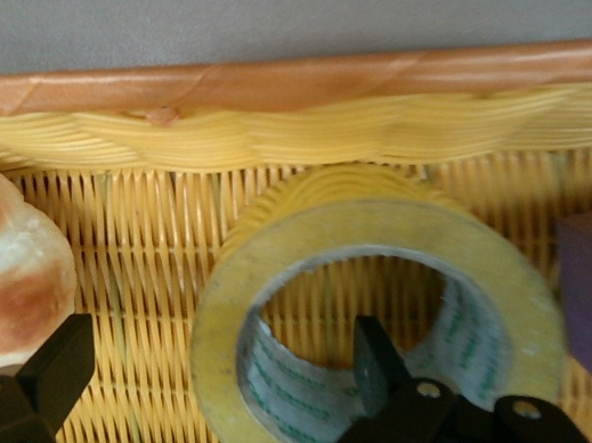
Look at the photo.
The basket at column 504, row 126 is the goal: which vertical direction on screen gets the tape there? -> Up.
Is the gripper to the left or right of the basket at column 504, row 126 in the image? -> Left.
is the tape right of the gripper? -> Yes.
